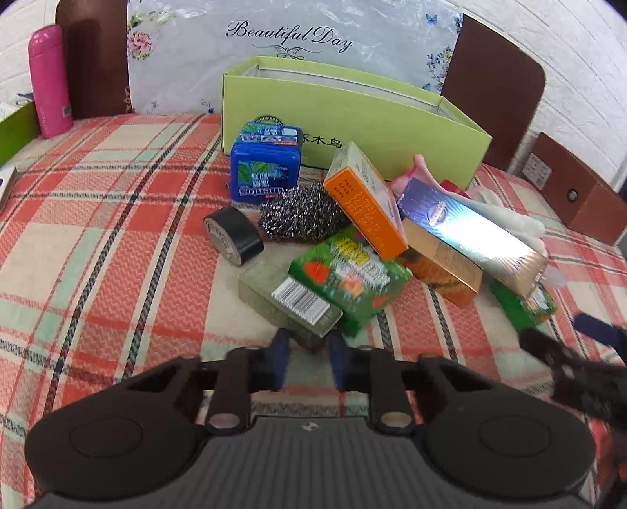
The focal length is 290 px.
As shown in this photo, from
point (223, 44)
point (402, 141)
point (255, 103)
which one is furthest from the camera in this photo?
point (223, 44)

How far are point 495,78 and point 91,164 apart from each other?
590mm

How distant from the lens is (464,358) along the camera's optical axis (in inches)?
6.95

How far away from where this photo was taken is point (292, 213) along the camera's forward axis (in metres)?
0.20

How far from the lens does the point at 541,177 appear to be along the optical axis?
0.41 metres

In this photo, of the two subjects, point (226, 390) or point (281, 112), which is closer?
point (226, 390)

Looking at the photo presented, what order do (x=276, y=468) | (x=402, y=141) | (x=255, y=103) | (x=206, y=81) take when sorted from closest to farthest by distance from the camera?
(x=276, y=468) → (x=255, y=103) → (x=402, y=141) → (x=206, y=81)

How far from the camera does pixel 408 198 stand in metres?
0.25

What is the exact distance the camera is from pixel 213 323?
6.47 inches

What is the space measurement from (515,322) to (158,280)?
0.28 meters

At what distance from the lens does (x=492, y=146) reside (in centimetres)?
42.5

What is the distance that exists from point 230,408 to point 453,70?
1.617 ft

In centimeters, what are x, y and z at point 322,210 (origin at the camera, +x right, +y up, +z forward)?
(0.9, 3.8, 20.0)

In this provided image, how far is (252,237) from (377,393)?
13.6 cm

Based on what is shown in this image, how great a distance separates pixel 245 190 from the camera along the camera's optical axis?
0.750 feet

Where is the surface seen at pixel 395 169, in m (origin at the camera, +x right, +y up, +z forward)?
(0.090, 0.100, 0.284)

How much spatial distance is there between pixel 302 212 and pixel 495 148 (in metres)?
0.46

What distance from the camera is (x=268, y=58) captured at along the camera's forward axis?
323mm

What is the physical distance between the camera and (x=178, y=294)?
0.567 ft

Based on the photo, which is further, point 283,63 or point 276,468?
point 283,63

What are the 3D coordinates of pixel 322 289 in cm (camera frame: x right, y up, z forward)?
(0.8, -1.4, 17.2)

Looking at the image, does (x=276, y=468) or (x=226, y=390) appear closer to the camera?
(x=276, y=468)

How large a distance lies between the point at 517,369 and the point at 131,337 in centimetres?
27.4
